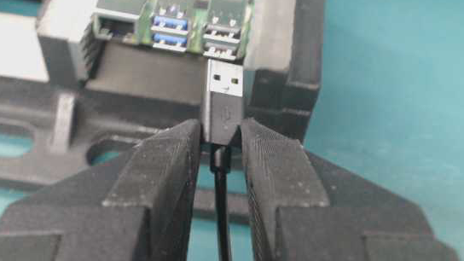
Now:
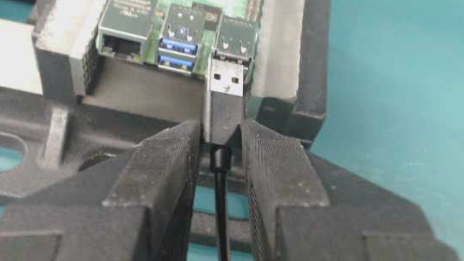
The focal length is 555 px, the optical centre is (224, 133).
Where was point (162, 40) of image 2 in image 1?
[154, 18]
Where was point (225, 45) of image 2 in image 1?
[215, 19]
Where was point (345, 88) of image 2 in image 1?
[351, 66]
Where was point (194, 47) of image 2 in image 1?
[186, 22]
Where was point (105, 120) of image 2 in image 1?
[109, 104]
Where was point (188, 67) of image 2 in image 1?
[181, 44]
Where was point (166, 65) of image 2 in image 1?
[161, 43]
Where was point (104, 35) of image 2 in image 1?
[99, 17]
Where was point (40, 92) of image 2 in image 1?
[45, 79]
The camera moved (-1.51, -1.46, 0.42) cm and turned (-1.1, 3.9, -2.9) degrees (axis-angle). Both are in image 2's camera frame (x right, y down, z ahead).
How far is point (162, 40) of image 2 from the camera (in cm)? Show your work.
In image 1: (154, 18)
Lens distortion: small
With the camera's turn undone = (154, 18) rotated by (1.1, -3.9, 2.9) degrees = (121, 1)
Shift in x = 121 - 162 = -41 px
Pixels from centre = 121 - 224 = -103 px
Depth = (focal length * move right - pixels from centre * move ahead) / shift = (555 * (-1.51) - (-103) * 0.42) / (-41) = (-838.05 - (-43.26)) / (-41) = -794.79 / (-41) = 19.4 cm
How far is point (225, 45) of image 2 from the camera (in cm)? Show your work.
In image 1: (215, 19)
Lens distortion: small
With the camera's turn undone = (215, 19) rotated by (1.1, -3.9, 2.9) degrees = (183, 6)
Shift in x = 183 - 225 = -42 px
Pixels from centre = 183 - 224 = -41 px
Depth = (focal length * move right - pixels from centre * move ahead) / shift = (555 * (-1.51) - (-41) * 0.42) / (-42) = (-838.05 - (-17.22)) / (-42) = -820.83 / (-42) = 19.5 cm
